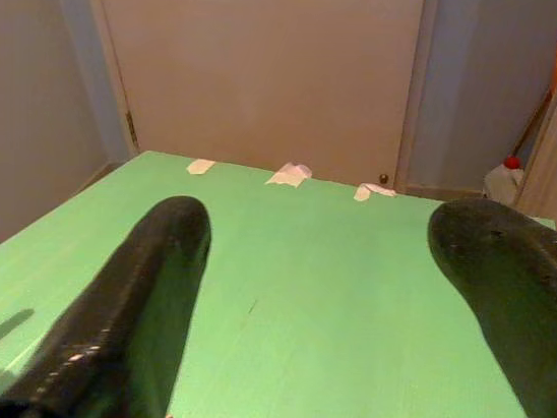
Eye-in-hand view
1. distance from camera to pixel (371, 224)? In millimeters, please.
Roughly 478 mm.
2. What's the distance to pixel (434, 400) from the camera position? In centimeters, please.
Roughly 29.3 cm.
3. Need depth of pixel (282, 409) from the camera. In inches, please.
Roughly 11.6 in.
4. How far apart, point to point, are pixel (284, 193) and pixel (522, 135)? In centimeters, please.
Roughly 80.1 cm.
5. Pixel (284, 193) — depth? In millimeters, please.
Roughly 544 mm.
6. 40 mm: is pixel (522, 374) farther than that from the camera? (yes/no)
Yes.
